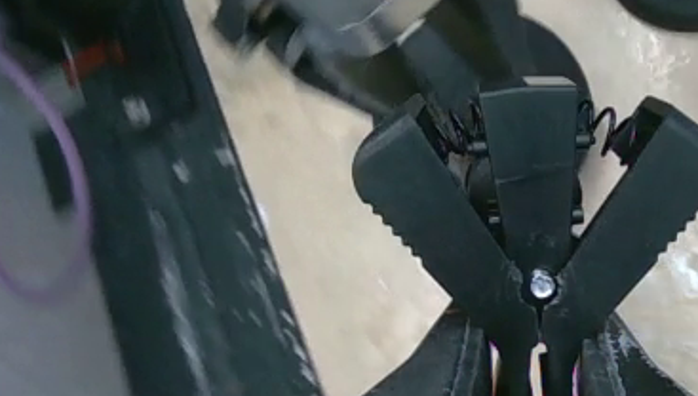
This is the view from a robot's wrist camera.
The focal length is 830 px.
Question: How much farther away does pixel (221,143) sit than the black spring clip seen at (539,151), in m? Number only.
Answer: 0.416

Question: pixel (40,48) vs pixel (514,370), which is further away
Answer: pixel (40,48)

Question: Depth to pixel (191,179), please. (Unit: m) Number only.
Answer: 0.539

